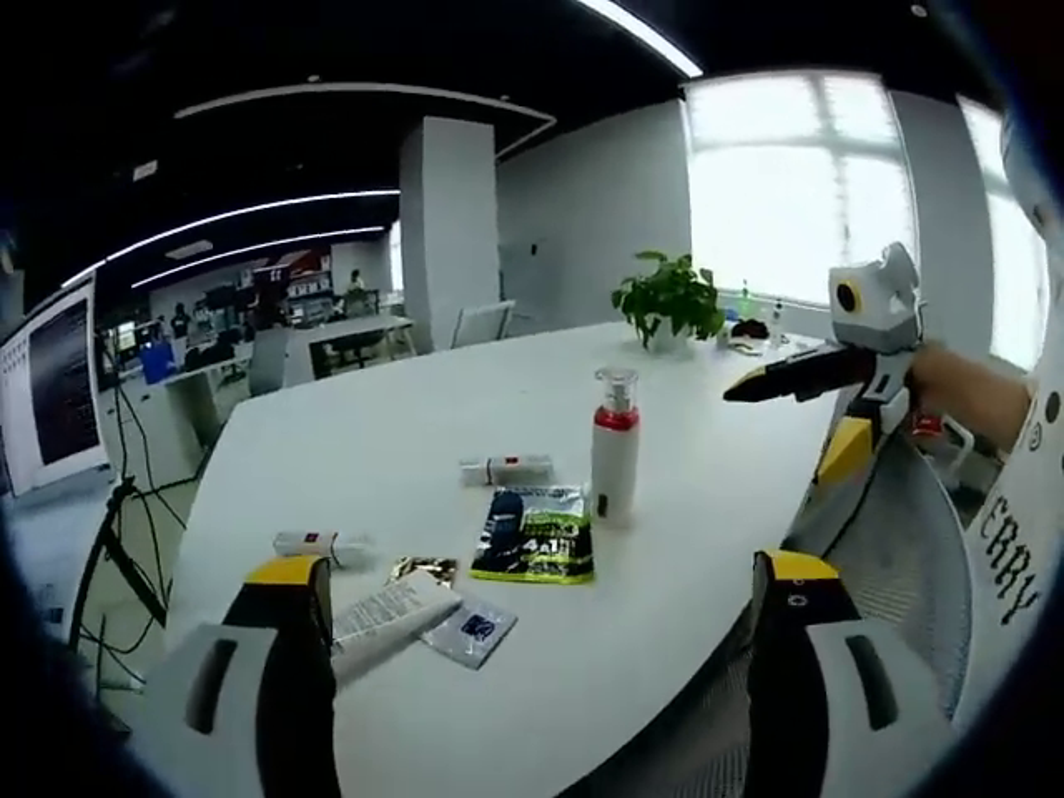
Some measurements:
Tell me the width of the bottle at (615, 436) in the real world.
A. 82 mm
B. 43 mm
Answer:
B
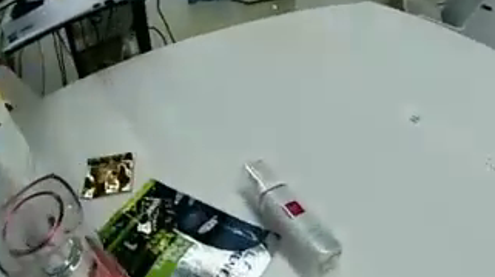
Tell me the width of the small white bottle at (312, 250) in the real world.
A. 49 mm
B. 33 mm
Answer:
B
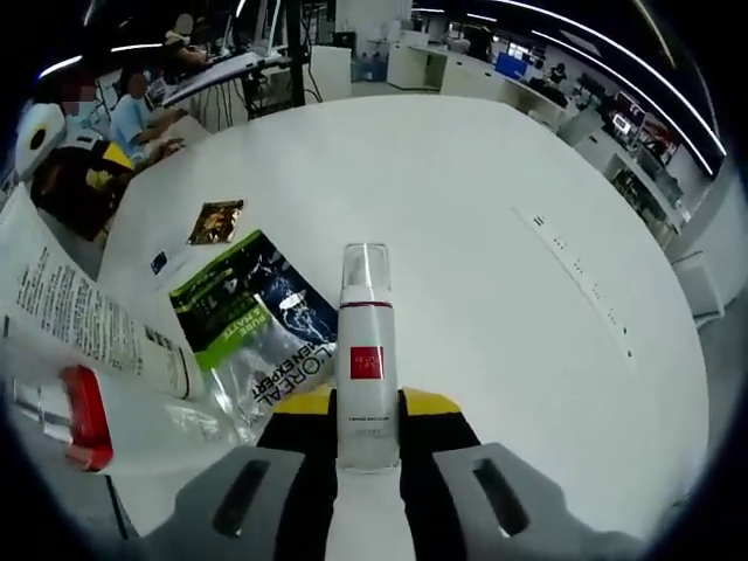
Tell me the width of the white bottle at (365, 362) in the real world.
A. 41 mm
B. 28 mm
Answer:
B
